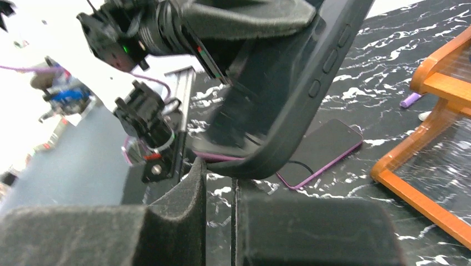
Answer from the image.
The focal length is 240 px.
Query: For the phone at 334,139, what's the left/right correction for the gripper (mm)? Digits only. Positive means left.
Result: -174
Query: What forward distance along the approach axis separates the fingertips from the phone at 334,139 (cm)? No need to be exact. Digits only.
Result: 17
